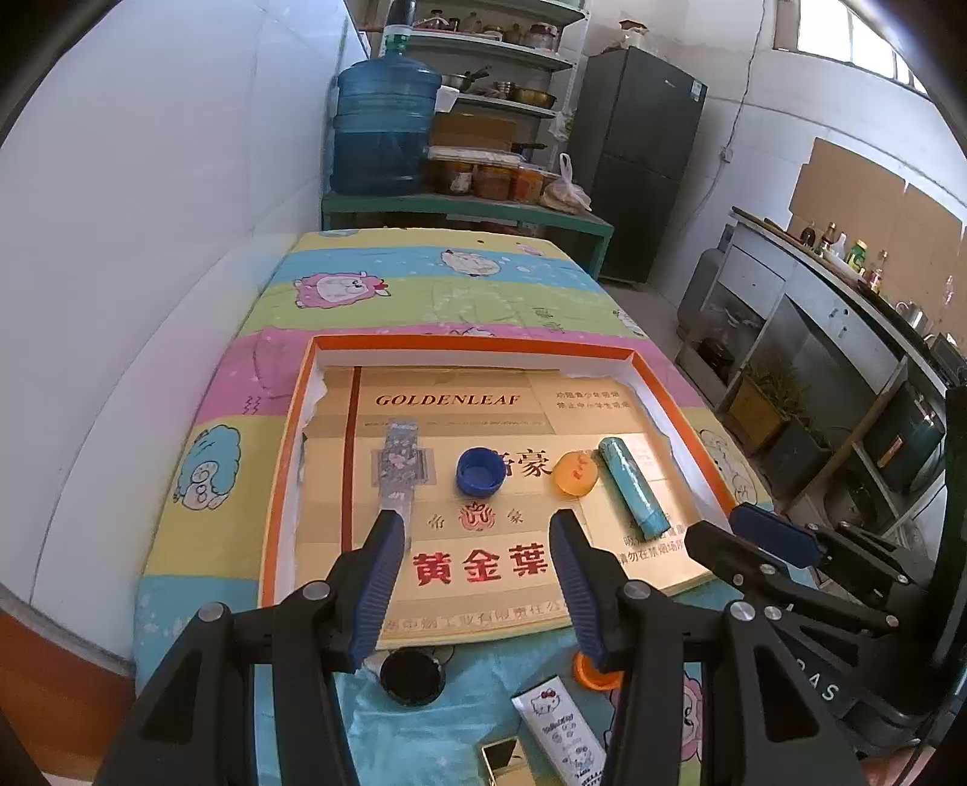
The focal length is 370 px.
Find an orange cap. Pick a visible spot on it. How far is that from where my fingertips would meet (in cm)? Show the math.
Where the fingertips would meet: pixel (478, 519), depth ≈ 13.1 cm
Orange cap: pixel (576, 475), depth ≈ 23.6 cm
Forward = object depth - fingertip depth = 23.6 - 13.1 = 10.5 cm
Right of the fingertips ≈ 6.4 cm
Down from the fingertips ≈ 0.0 cm
Total distance = sqrt(forward^2 + right^2 + down^2) = sqrt(10.5^2 + 6.4^2 + 0.0^2) = 12.3 cm
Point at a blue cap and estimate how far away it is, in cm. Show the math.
Pixel: (481, 472)
Opposite edges: (481, 447), (481, 499)
Size in the image = 499 - 447 = 52 px
Physical size ≈ 3.3 cm
Depth = focal length * physical size / size in the image = 370 * 3.3 / 52 = 23.5 cm
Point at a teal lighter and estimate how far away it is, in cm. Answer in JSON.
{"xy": [632, 487], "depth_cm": 24.0}
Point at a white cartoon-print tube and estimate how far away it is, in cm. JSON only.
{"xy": [559, 735], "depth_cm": 12.6}
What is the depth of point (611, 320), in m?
0.461
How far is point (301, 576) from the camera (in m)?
0.172
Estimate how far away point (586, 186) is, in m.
1.628
